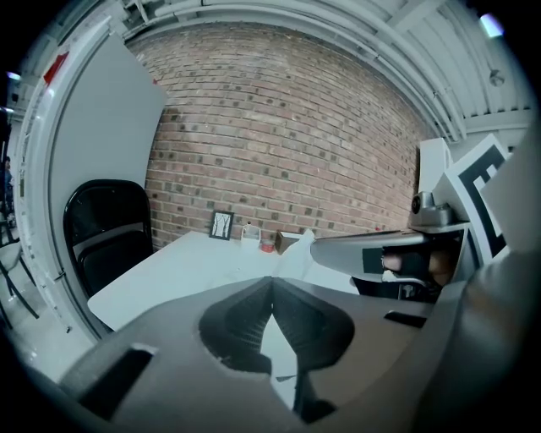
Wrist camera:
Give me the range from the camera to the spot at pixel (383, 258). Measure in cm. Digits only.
6.7
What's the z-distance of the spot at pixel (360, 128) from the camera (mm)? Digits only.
682
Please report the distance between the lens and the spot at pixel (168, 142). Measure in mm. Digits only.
559
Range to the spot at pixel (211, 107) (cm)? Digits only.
56.0
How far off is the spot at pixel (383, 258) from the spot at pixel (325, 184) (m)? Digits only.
0.726
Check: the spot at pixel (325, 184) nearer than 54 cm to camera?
No
